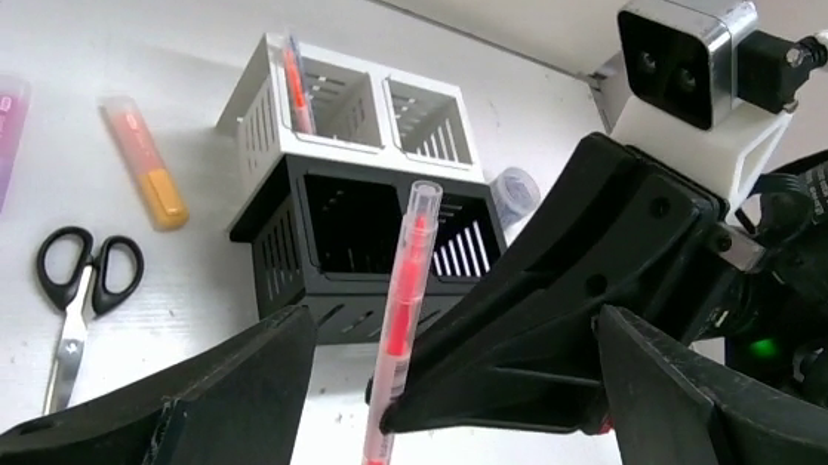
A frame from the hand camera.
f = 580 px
(1) Is the target, the black-handled scissors at x=70, y=296, left or right of where the fingers are?
Solution: left
(2) Moving forward 2 inches along where it's aimed, does the hand stay short of the black-handled scissors at x=70, y=296? Return a boolean.
Solution: true
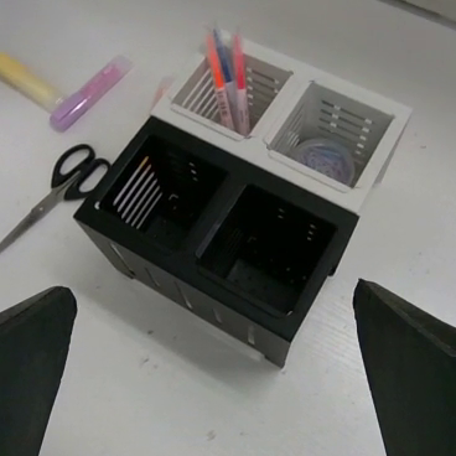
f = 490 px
(3) Is the target, the scissors at x=67, y=184, left or right of where the fingers are?
Solution: left
(4) Moving forward 16 inches along where it's aimed, does the hand stay short of the scissors at x=67, y=184? Return a boolean.
Solution: false
